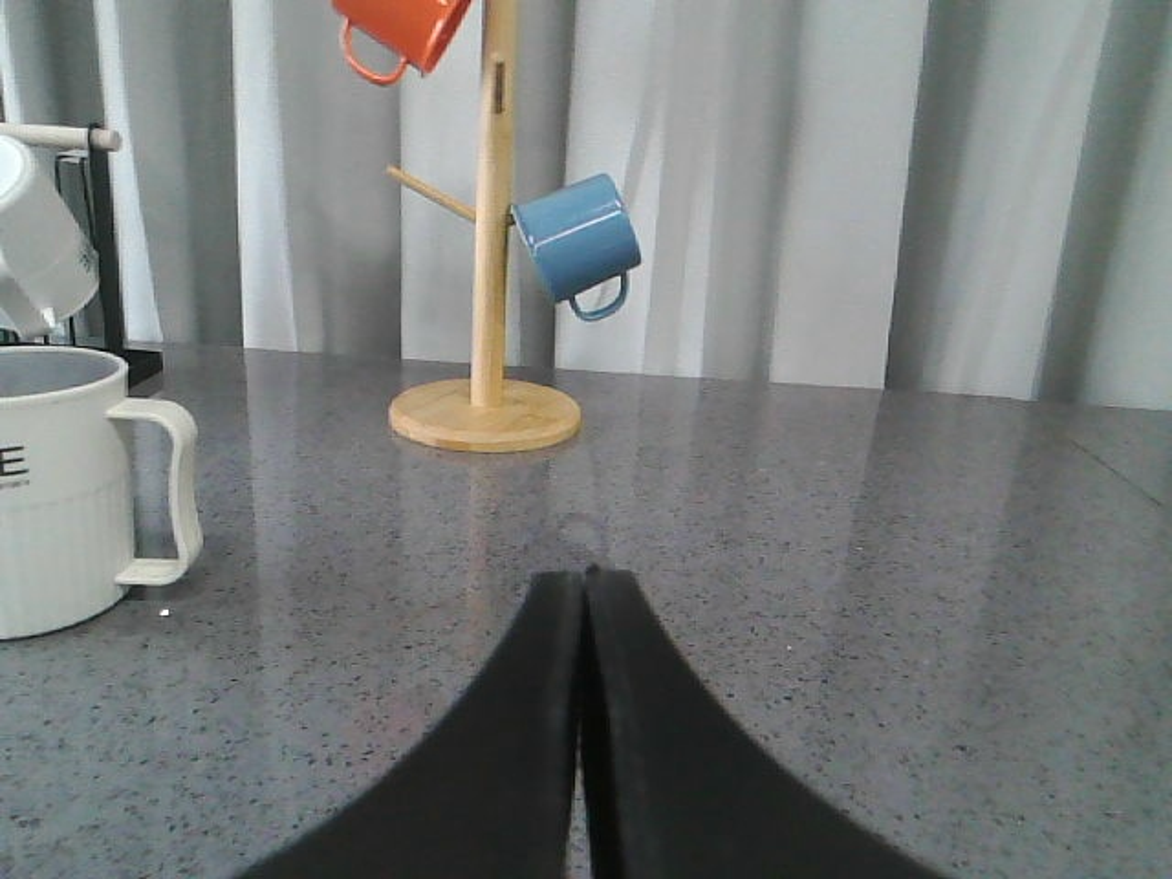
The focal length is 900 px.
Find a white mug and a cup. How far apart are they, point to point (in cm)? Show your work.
White mug: pixel (66, 499), depth ≈ 34.5 cm
Cup: pixel (575, 229), depth ≈ 56.7 cm
Gap across the image ≈ 24.3 cm
Depth gap = 56.7 − 34.5 = 22.2 cm
Distance = √(gap across the image² + depth gap²) = √(24.3² + 22.2²) = 32.9 cm
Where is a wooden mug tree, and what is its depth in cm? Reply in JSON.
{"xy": [482, 412], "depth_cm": 61.3}
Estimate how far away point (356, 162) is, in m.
0.756
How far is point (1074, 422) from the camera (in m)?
0.712
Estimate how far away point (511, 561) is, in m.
0.436
